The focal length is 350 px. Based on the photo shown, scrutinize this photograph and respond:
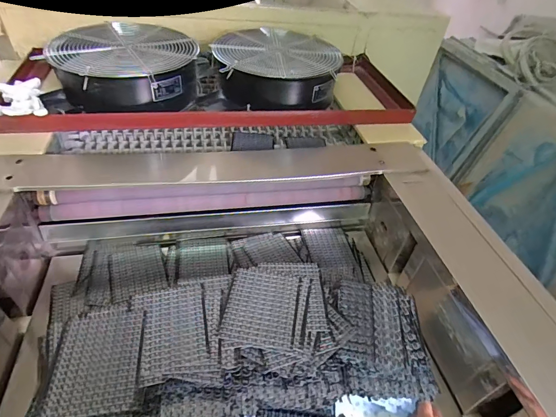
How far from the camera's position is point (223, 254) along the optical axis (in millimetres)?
735

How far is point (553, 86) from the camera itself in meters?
1.497

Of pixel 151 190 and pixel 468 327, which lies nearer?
pixel 468 327

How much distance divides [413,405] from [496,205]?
1.462m

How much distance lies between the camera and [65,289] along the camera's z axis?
0.658 metres

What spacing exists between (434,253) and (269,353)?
337 millimetres

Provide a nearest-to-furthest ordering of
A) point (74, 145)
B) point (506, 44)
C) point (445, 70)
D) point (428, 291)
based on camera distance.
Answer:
1. point (428, 291)
2. point (74, 145)
3. point (506, 44)
4. point (445, 70)

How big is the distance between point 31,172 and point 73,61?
0.791 feet

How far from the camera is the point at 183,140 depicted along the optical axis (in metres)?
0.850

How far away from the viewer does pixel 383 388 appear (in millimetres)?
464

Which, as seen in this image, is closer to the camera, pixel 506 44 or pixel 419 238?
pixel 419 238

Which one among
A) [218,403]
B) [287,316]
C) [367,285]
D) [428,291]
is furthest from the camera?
[428,291]

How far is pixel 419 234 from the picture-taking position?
0.635 metres

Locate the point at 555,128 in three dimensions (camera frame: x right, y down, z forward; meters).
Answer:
(1.143, -0.327, 1.430)

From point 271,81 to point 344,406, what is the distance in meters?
0.664

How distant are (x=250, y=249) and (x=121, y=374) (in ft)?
1.206

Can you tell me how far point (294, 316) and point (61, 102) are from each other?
71.6 centimetres

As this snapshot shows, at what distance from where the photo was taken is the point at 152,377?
0.417 metres

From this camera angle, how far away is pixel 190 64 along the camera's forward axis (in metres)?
0.809

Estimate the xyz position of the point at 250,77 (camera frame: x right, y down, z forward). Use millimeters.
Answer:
(-63, -297, 791)

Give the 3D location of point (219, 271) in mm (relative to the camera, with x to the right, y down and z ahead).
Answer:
(-117, 128, 703)

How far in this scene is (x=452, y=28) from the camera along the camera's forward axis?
2.413 metres

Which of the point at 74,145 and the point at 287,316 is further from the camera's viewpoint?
the point at 74,145
